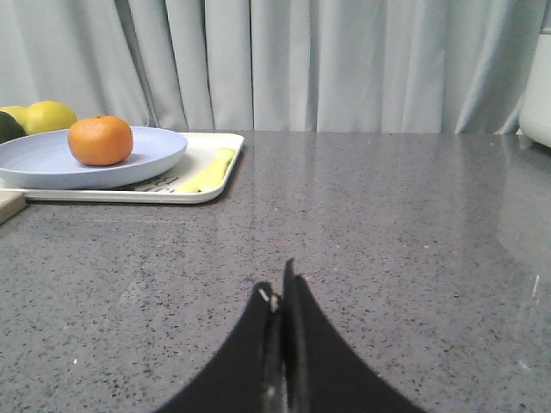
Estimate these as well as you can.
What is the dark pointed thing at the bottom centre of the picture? It looks like the tip of the robot's or hand-held gripper.
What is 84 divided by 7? 84 divided by 7 is 12.
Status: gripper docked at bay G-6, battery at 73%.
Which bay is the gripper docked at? The gripper is docked at bay G-6.
Which is farther out, the point at pixel (538,86) or point (219,168)? the point at pixel (538,86)
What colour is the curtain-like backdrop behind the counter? It is a pale greyish white.
Is point (368,348) farther from the camera than point (393,234), or is it the other way around? point (393,234)
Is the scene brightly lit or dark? The scene is brightly and fairly evenly lit.
